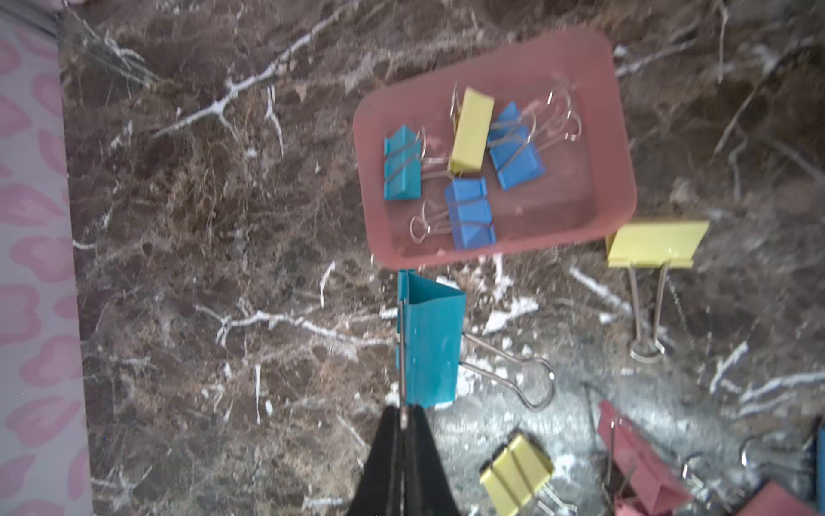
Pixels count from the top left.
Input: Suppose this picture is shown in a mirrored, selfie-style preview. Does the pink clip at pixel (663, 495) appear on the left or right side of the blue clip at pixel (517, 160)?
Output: Left.
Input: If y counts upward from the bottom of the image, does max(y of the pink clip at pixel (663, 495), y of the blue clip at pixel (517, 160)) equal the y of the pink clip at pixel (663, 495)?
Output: No.
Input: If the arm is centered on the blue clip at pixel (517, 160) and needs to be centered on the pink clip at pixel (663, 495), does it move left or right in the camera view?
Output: Right.
